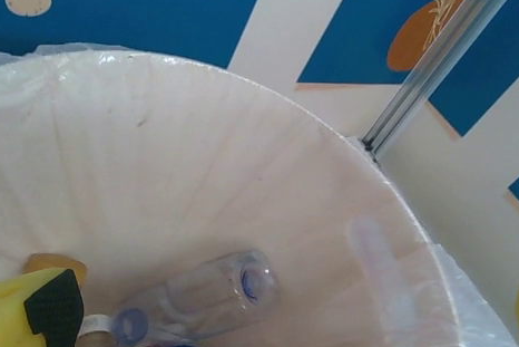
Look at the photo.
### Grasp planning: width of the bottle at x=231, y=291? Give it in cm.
roughly 5.3 cm

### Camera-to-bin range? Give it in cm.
Roughly 31.3 cm from the viewpoint.

